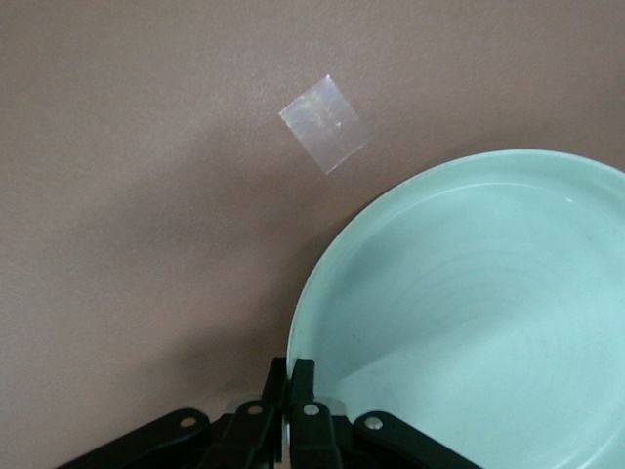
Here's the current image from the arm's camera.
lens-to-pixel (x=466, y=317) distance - 16.1 centimetres.
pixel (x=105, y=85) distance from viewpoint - 13.3 centimetres.
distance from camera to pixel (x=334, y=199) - 14.8 centimetres.
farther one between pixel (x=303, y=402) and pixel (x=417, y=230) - Pixel (x=417, y=230).
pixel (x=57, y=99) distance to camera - 13.3 centimetres.
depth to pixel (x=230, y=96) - 13.7 centimetres.
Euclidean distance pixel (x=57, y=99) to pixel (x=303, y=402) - 13.5 centimetres.
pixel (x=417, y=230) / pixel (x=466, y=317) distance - 4.5 centimetres.
